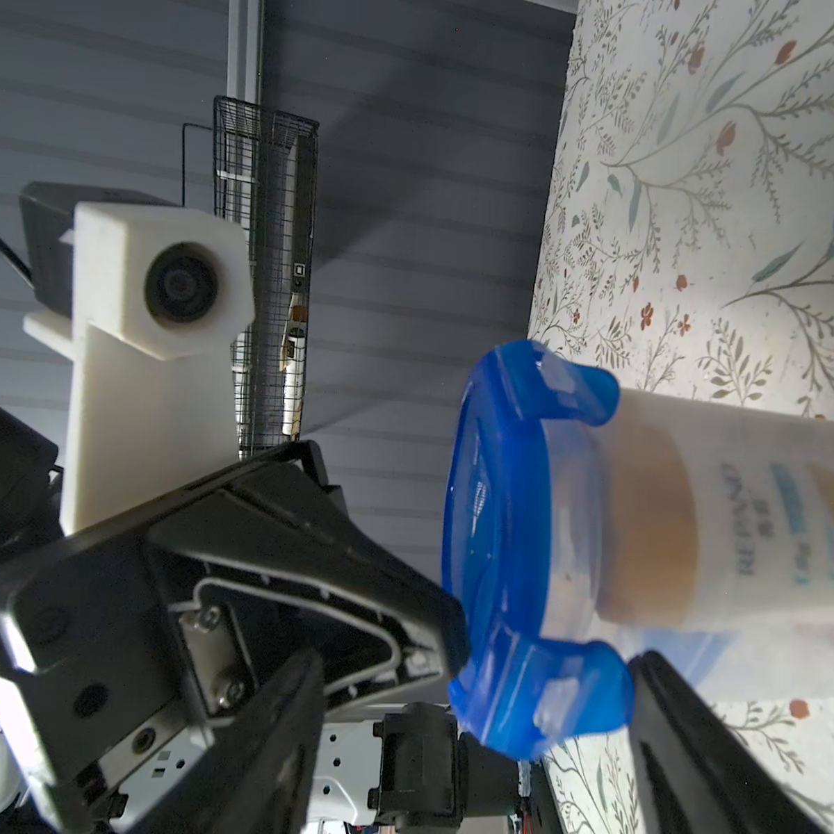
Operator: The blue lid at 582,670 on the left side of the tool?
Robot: No.
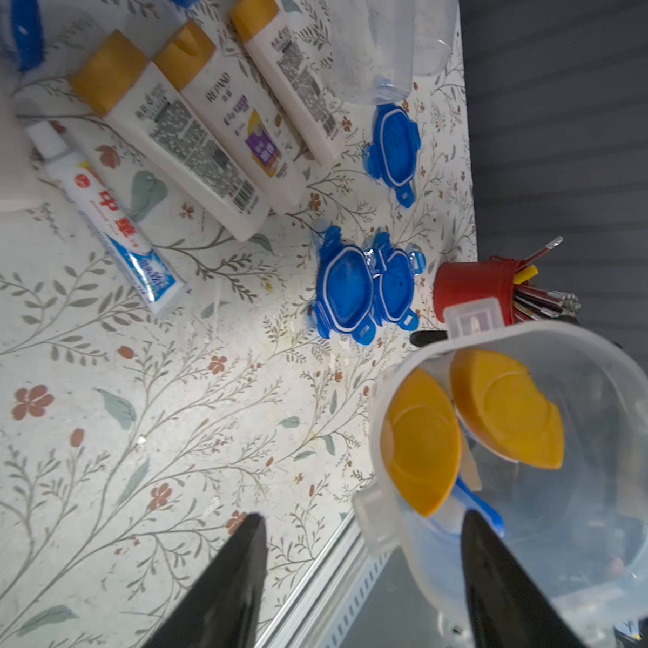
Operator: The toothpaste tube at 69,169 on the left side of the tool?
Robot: Yes.
